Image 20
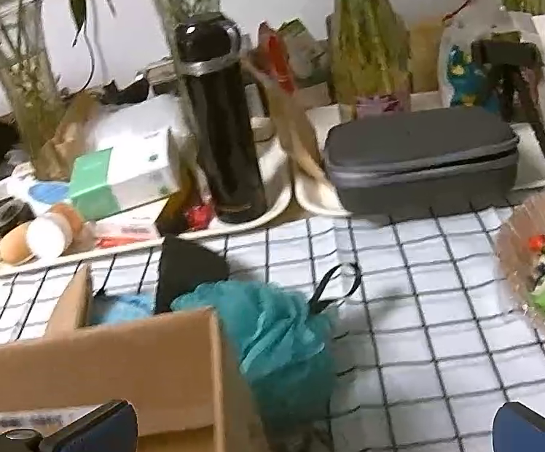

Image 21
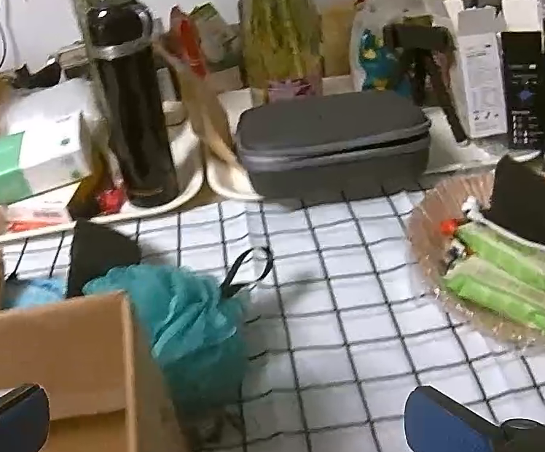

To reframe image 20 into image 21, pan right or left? right
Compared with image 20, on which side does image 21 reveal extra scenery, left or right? right
